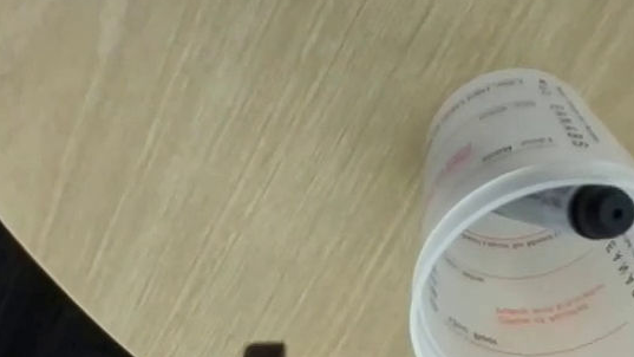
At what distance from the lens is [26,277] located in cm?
122.1

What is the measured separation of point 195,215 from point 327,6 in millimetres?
101

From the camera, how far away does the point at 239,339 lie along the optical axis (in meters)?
0.385

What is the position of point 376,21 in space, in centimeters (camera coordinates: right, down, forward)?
(2.2, -5.6, 32.0)

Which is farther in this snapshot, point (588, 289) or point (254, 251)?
point (254, 251)

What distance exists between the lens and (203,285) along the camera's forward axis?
0.373m

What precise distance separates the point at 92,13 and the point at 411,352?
19.5 centimetres

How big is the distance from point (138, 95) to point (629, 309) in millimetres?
193

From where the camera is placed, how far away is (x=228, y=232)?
0.360 metres

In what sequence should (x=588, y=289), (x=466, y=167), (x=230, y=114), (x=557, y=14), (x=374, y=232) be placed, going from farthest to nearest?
(x=374, y=232) > (x=230, y=114) > (x=557, y=14) > (x=588, y=289) > (x=466, y=167)

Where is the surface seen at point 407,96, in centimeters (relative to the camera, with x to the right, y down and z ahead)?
(3.5, -3.1, 33.2)

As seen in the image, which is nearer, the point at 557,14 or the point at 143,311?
the point at 557,14

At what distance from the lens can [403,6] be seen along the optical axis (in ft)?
1.040

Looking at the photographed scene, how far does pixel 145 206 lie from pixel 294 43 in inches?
3.62

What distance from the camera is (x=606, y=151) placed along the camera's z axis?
0.244m

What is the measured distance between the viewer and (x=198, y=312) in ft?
1.243

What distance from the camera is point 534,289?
293mm

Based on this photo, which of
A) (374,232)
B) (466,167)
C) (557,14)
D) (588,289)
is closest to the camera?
(466,167)

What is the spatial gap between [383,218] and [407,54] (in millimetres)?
69

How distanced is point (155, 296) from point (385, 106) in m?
0.131

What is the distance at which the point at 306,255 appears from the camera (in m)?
0.365

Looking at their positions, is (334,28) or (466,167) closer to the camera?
(466,167)

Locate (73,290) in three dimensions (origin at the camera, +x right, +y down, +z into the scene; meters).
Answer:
(-0.105, 0.048, 0.375)
